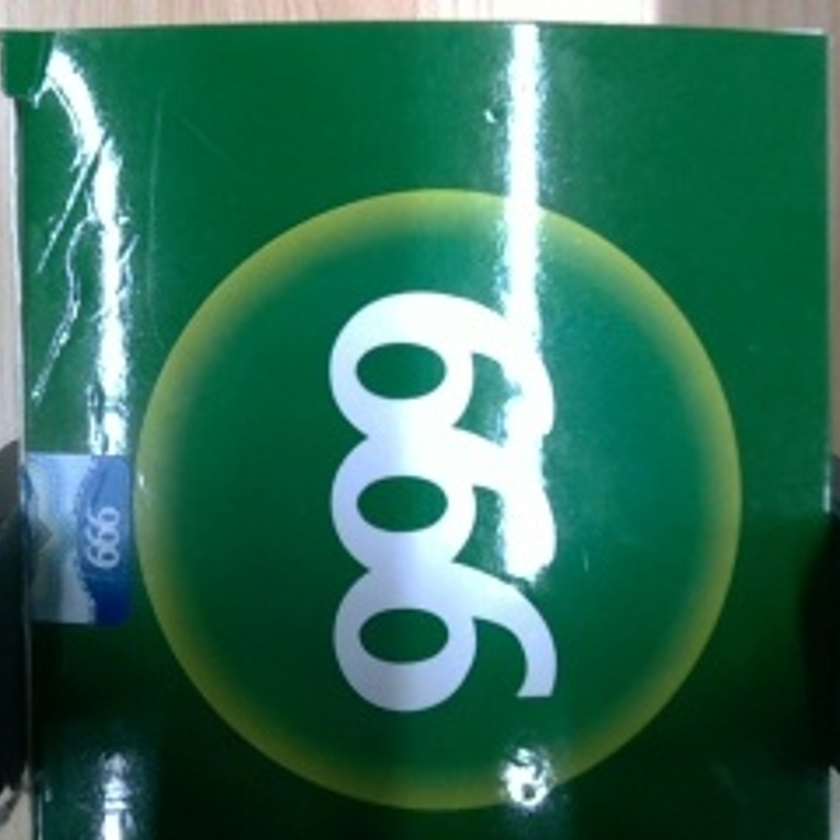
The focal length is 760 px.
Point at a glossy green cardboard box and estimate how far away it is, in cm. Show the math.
Position in the image: (421, 253)
Edges: (29, 430), (824, 430)
Size in the image = 824 - 29 = 795 px
Actual size: about 7.6 cm
Depth = focal length * actual size / size in the image = 760 * 7.6 / 795 = 7.3 cm
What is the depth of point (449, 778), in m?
0.07
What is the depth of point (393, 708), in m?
0.07
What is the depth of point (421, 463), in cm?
7.1
